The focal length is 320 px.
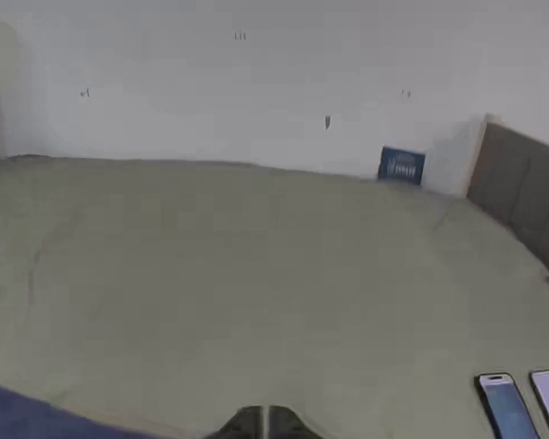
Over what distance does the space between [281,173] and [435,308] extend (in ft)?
2.367

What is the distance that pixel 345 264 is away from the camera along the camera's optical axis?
0.600 metres

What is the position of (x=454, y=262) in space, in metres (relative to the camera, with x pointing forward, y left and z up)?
(0.635, -0.393, -0.084)

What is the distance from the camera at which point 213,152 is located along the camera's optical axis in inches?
48.76

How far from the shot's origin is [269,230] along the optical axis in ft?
2.297

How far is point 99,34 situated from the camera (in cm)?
105.0

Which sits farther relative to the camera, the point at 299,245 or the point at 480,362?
the point at 299,245

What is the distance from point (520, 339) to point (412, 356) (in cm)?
23.3

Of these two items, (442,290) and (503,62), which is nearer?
(442,290)

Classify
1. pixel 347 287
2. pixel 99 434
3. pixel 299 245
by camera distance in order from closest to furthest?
pixel 99 434 < pixel 347 287 < pixel 299 245

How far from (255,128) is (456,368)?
1035 millimetres

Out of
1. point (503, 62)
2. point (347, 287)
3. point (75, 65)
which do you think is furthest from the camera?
point (75, 65)

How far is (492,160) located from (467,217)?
0.275 metres

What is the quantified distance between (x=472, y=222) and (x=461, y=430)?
0.700 m

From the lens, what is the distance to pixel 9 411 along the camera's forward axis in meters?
0.241

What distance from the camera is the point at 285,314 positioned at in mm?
460

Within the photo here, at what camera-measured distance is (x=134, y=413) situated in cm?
28.5

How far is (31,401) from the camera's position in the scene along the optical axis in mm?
262

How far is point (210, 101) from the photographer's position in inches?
45.70

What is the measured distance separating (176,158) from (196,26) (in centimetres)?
51.9

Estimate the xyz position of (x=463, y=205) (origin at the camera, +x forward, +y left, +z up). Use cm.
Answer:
(100.1, -64.8, 6.5)

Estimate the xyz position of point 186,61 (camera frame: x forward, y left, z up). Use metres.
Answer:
(1.101, 0.319, 0.595)

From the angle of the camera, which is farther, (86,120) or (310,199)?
(86,120)
